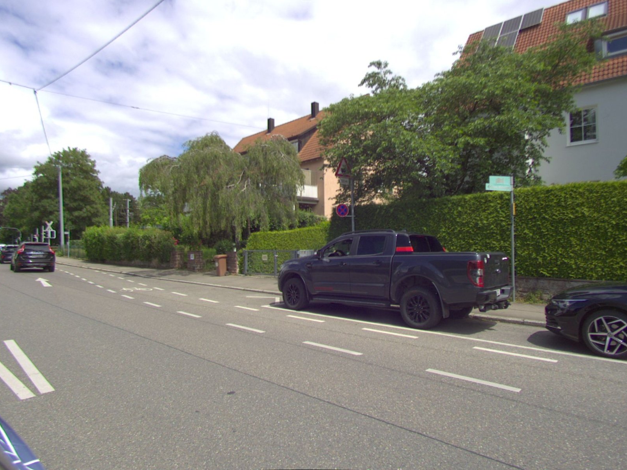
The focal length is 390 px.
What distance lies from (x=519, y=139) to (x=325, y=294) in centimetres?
794

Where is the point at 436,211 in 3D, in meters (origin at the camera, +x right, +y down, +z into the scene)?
(3.51, -0.66, 11.21)

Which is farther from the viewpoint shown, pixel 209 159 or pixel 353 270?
pixel 209 159

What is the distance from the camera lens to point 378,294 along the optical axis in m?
7.63

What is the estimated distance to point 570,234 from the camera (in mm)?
8987

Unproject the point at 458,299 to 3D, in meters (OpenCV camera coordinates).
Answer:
(2.43, 1.06, 6.59)

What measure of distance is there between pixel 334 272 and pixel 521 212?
16.5 ft

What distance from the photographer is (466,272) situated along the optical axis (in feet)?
21.6

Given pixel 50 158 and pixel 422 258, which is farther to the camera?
pixel 50 158

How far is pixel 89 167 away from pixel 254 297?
223 feet

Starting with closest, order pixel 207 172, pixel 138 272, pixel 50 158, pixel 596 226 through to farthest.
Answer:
pixel 596 226, pixel 207 172, pixel 138 272, pixel 50 158

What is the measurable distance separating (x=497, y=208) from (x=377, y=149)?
11.2 feet

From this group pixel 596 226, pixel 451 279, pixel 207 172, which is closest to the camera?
pixel 451 279

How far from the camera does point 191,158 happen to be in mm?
17485

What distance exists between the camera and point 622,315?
5.26 metres

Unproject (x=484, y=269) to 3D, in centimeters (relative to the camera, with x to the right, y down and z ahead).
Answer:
(284, 56, 651)

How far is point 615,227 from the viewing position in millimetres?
8448

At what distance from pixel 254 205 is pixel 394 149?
332 inches

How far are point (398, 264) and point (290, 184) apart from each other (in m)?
11.3

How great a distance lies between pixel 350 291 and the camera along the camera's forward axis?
8.06 metres

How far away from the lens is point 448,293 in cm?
673

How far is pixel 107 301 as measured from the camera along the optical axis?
1023 centimetres

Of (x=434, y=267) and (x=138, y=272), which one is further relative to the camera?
(x=138, y=272)
